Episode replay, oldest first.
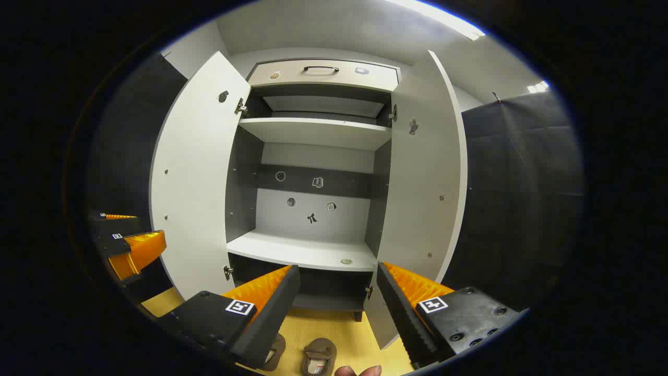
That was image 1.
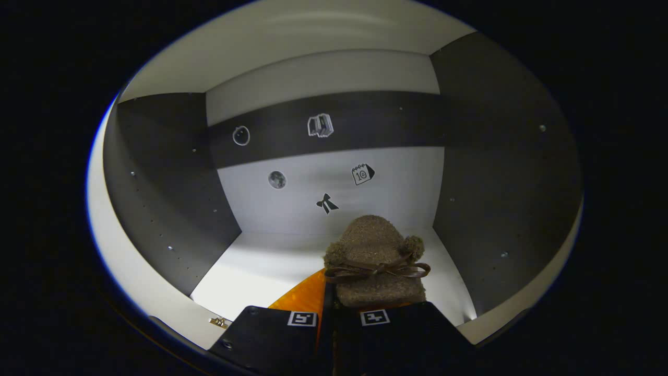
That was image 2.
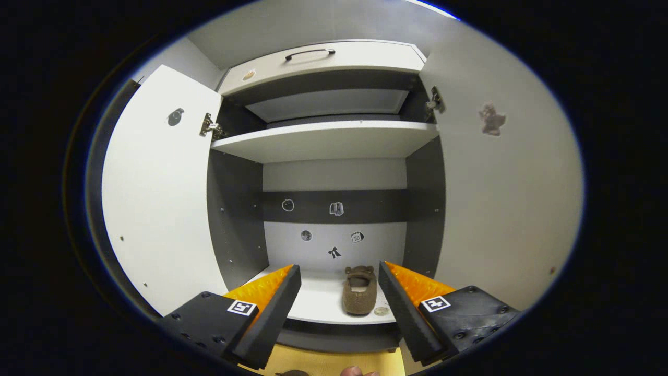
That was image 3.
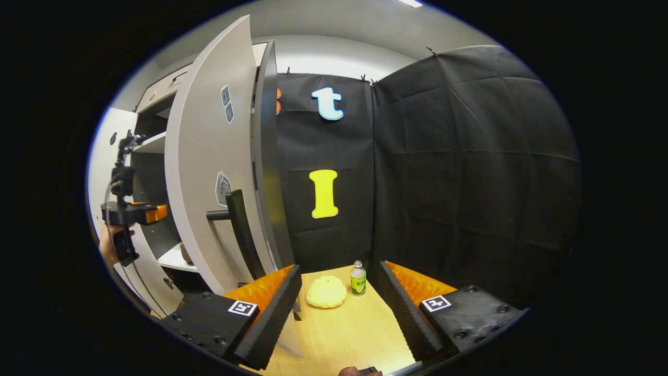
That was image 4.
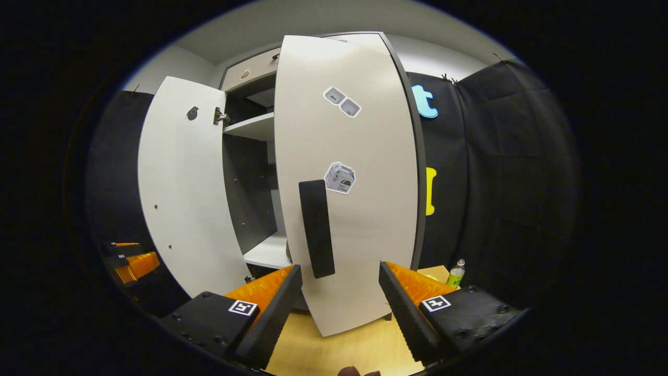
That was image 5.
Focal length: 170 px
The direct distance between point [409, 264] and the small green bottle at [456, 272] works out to 39.2 centimetres.
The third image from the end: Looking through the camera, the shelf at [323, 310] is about 31.2 centimetres away.
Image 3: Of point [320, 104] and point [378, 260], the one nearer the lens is point [320, 104].
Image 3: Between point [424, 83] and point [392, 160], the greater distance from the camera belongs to point [392, 160].
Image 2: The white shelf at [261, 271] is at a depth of 27.2 centimetres.
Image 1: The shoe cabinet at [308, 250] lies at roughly 53.5 centimetres from the camera.
